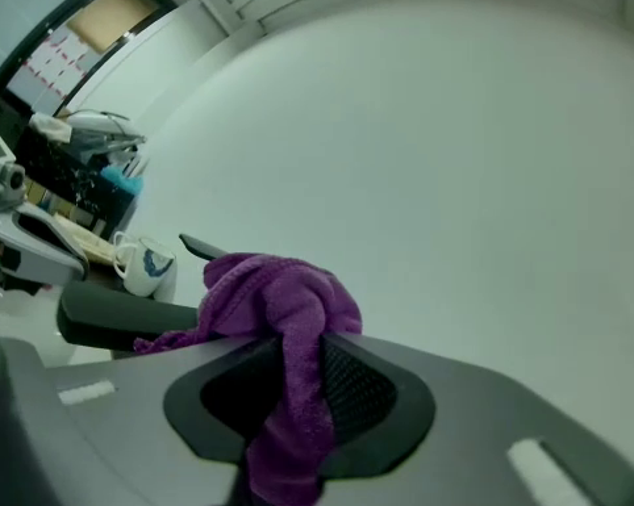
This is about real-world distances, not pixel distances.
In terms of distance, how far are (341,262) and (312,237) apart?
0.048 metres

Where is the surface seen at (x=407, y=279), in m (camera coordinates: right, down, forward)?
(0.081, 0.025, 0.172)

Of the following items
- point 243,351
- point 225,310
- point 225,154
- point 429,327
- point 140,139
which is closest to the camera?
point 243,351

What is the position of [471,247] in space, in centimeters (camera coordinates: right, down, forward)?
(13.9, -0.2, 15.6)

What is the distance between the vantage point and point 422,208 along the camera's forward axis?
0.187 meters

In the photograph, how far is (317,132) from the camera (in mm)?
298

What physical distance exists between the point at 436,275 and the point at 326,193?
15.5 cm

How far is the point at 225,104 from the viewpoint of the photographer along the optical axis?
24.02 inches

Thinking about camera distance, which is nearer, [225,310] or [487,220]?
[225,310]

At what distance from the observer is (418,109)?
23.1 centimetres

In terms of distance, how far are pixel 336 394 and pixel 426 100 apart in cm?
36.7

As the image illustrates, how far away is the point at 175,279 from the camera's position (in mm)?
314

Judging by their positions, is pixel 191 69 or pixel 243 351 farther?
pixel 191 69

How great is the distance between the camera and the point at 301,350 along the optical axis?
0.330 feet

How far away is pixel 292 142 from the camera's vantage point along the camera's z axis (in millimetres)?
314

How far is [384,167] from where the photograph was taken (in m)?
0.221

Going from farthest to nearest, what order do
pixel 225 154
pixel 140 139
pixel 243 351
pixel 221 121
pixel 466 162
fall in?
pixel 140 139 → pixel 221 121 → pixel 225 154 → pixel 466 162 → pixel 243 351

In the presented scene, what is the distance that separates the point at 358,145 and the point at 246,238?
0.680 feet

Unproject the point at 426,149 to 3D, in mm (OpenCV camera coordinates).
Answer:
(136, -123, 206)

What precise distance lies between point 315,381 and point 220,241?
0.261m

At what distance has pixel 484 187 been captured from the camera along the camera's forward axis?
165 mm

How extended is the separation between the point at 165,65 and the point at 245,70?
4.439 feet

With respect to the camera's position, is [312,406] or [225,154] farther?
[225,154]
